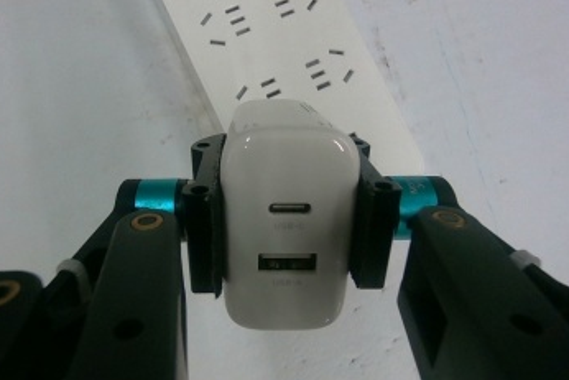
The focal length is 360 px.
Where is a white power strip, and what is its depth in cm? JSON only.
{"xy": [268, 40], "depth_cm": 18.1}
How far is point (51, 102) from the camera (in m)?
0.198
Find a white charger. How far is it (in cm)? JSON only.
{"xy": [290, 158], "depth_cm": 8.4}
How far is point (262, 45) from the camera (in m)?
0.180
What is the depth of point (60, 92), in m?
0.199
